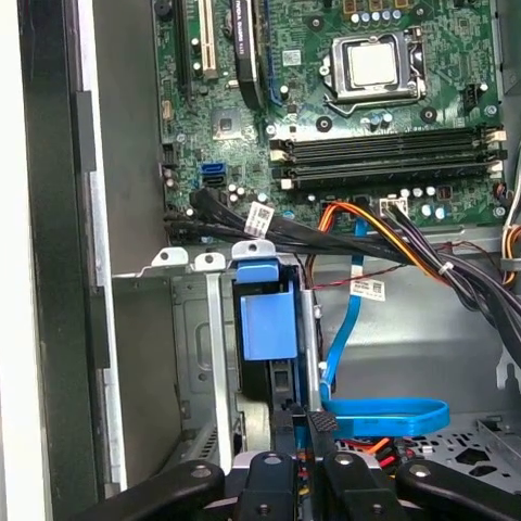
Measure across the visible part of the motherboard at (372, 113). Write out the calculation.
Physical size ≈ 24.7 cm
Opposite edges: (160, 113), (499, 113)
Size in pixels = 499 - 160 = 339 px
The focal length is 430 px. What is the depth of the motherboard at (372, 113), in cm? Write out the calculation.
Depth = focal length · physical size / size in pixels = 430 · 24.7 / 339 = 31.3 cm
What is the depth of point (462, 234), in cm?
31.6
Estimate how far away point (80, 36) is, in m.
0.169
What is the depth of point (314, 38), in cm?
31.7
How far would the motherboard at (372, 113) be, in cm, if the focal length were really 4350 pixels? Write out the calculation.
Depth = focal length · physical size / size in pixels = 4350 · 24.7 / 339 = 316.9 cm
